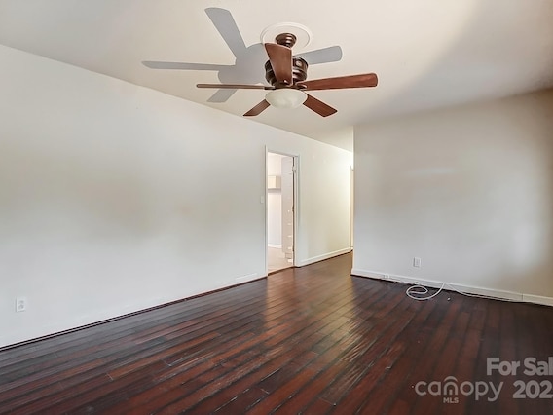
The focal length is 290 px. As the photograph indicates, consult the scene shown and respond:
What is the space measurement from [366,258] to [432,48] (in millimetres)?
3106

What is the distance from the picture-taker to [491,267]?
3637 millimetres

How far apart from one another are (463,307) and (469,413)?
1.95 meters

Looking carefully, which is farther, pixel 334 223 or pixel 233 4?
pixel 334 223

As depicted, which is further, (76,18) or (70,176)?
(70,176)

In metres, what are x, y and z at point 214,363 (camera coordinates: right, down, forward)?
(-0.45, 1.14, 2.15)

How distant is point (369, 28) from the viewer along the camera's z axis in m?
2.11

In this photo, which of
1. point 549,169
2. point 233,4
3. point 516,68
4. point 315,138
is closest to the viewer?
point 233,4

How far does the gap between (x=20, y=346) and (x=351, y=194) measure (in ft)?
20.9

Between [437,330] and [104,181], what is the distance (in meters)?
3.47

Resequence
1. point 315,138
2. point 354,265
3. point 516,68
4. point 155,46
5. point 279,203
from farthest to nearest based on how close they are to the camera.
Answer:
point 279,203 → point 315,138 → point 354,265 → point 516,68 → point 155,46

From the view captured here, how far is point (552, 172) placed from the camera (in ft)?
10.8

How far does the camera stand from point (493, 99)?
11.8 ft

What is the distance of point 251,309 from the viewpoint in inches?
128

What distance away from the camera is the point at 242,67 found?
2677 millimetres

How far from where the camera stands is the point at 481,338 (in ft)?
8.29

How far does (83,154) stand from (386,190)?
3.89m

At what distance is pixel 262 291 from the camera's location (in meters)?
3.92

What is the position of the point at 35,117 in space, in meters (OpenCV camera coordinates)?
(-2.06, -0.77, 2.51)

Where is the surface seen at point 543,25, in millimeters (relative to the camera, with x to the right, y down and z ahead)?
(1893, -1286, 2092)

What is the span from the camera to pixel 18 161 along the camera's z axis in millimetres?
2427

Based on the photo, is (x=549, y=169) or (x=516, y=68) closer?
(x=516, y=68)

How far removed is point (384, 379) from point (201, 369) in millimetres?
1248
